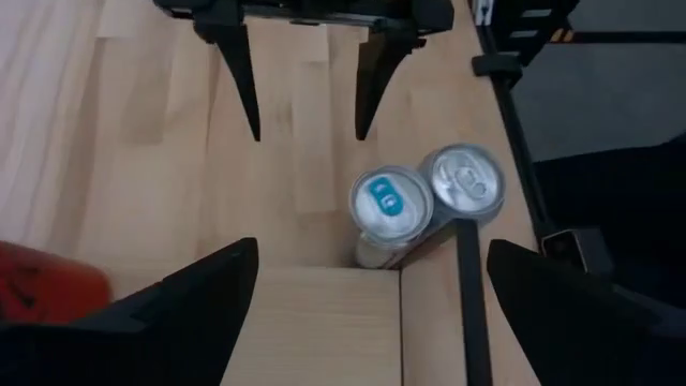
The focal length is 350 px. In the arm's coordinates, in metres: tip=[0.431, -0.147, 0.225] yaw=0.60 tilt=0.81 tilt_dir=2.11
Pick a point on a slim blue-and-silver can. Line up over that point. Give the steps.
Slim blue-and-silver can: pixel (390, 204)
Spot straight below the gripper: (346, 322)
Error right in the picture: about 0.021 m
Error up in the picture: about 0.058 m
Picture right, in the arm's axes = (cos(yaw), sin(yaw)) = (cos(0.60), sin(0.60)) = (0.825, 0.565)
Picture up, in the arm's axes = (-sin(yaw), cos(yaw)) = (-0.565, 0.825)
Move = error right * picture right + error up * picture up = 0.021 * (0.825, 0.565) + 0.058 * (-0.565, 0.825) = (-0.015, 0.060) m
Target = tip + move = (0.431, -0.147) + (-0.015, 0.060) = (0.416, -0.087) m
Length of the move = sqrt((-0.015)^2 + 0.060^2) = 0.062 m
Already lined up (within 0.02 m)? 0.062 >= 0.02, so no
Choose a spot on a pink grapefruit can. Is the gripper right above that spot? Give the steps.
Pink grapefruit can: pixel (465, 183)
Spot straight below the gripper: (346, 322)
Error right in the picture: about 0.077 m
Error up in the picture: about 0.081 m
Picture right, in the arm's axes = (cos(yaw), sin(yaw)) = (cos(0.60), sin(0.60)) = (0.825, 0.565)
Picture up, in the arm's axes = (-sin(yaw), cos(yaw)) = (-0.565, 0.825)
Move = error right * picture right + error up * picture up = 0.077 * (0.825, 0.565) + 0.081 * (-0.565, 0.825) = (0.018, 0.110) m
Target = tip + move = (0.431, -0.147) + (0.018, 0.110) = (0.449, -0.037) m
Length of the move = sqrt(0.018^2 + 0.110^2) = 0.111 m
Lined up (within 0.02 m)? 0.111 >= 0.02, so no
